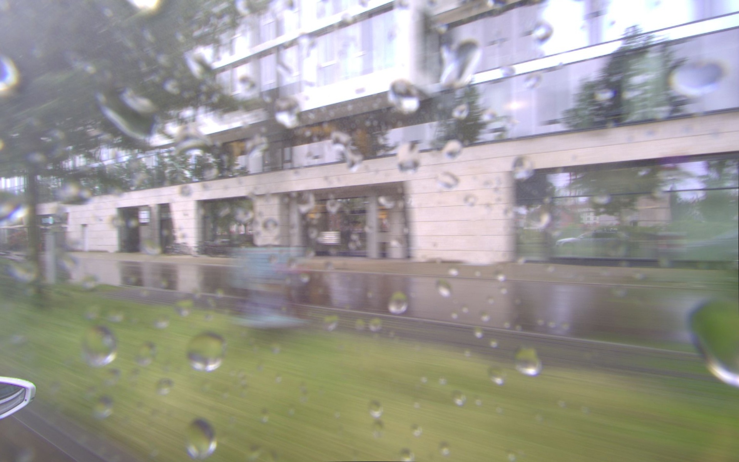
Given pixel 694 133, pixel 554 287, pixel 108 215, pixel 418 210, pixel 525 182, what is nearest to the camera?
pixel 554 287

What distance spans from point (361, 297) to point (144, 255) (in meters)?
22.2

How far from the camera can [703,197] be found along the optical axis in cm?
1230

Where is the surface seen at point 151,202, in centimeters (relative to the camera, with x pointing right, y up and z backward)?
(-1681, 265, -2902)

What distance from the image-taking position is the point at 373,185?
62.3ft

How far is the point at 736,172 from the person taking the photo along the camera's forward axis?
11.9 metres

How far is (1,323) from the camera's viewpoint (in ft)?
16.4

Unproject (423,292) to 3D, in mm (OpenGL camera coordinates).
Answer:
(2370, -2312, -16852)

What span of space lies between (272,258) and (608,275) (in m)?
10.9

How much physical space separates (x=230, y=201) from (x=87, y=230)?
20.6 meters

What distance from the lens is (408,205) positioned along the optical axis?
20.5 m

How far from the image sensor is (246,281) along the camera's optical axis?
4.25 meters

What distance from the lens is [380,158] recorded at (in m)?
18.0

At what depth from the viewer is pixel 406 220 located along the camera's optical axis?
20.0m

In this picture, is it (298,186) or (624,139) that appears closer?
(624,139)

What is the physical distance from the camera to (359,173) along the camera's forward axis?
735 inches

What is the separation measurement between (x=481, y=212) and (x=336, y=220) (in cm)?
1314

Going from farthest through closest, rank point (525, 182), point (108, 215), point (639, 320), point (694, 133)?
1. point (108, 215)
2. point (525, 182)
3. point (694, 133)
4. point (639, 320)

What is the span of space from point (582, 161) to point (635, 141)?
1608 millimetres

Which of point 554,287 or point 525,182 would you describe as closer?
point 554,287

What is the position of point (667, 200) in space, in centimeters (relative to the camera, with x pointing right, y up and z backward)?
(995, 119, -1263)

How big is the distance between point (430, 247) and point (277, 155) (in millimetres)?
12859

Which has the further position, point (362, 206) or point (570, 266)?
point (362, 206)
